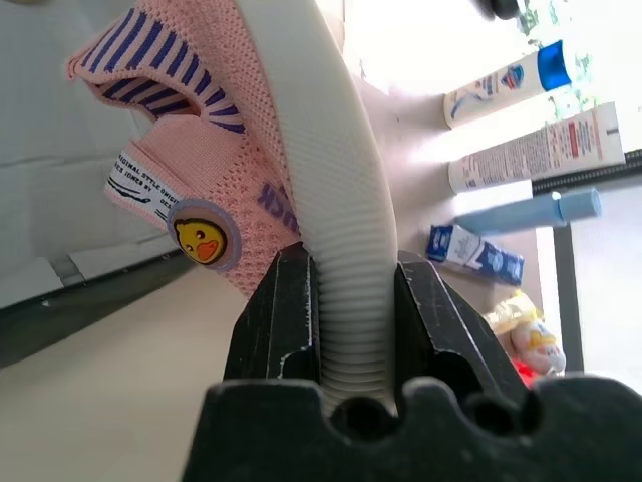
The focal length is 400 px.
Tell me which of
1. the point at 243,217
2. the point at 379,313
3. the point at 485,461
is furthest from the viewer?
the point at 243,217

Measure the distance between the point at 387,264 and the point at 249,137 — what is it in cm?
5.2

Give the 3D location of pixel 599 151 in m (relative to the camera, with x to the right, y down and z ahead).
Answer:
(0.243, -0.077, 0.335)

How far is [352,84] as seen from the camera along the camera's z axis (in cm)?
8.4

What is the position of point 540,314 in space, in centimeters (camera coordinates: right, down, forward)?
(23.9, 7.9, 41.8)

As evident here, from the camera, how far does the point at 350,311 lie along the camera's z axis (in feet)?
0.265

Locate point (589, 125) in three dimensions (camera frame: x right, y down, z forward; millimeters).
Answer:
(236, -100, 337)

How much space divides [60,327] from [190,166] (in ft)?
0.295

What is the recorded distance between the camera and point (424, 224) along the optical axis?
37.7 centimetres

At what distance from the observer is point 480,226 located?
0.390m

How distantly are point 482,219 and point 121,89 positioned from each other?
0.353 metres

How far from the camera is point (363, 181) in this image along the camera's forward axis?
8.1cm

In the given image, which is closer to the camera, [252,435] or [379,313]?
[252,435]

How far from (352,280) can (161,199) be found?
7.2 centimetres

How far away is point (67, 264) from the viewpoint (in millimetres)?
157

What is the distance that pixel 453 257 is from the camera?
355 millimetres

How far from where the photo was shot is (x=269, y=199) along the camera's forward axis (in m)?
0.108

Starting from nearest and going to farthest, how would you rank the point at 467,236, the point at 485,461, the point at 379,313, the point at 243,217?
the point at 485,461, the point at 379,313, the point at 243,217, the point at 467,236

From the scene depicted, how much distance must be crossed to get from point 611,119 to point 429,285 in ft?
1.172

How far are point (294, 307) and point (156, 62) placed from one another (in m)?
0.079

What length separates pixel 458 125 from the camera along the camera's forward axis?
442mm

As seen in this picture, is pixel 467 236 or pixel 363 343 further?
pixel 467 236

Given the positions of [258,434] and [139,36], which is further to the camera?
[139,36]
